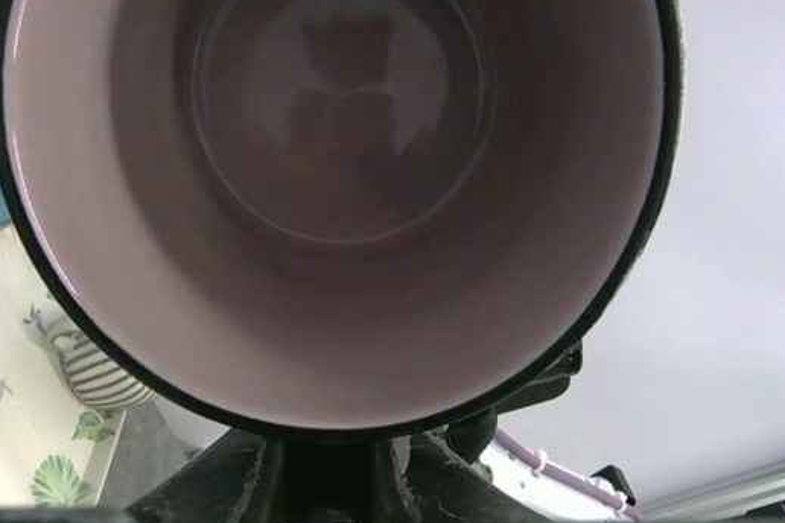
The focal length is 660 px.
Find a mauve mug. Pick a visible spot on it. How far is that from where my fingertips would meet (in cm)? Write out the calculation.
Where the fingertips would meet: pixel (328, 385), depth ≈ 14.9 cm
Mauve mug: pixel (333, 129), depth ≈ 13.3 cm
Ahead = object depth - fingertip depth = 13.3 - 14.9 = -1.6 cm
Right of the fingertips ≈ 0.1 cm
Down from the fingertips ≈ -5.4 cm
Straight-line distance = √(ahead² + right² + down²) = √((-1.6)² + 0.1² + (-5.4)²) = 5.6 cm
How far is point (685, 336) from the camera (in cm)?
75.7
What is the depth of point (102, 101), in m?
0.10
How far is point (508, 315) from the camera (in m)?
0.10
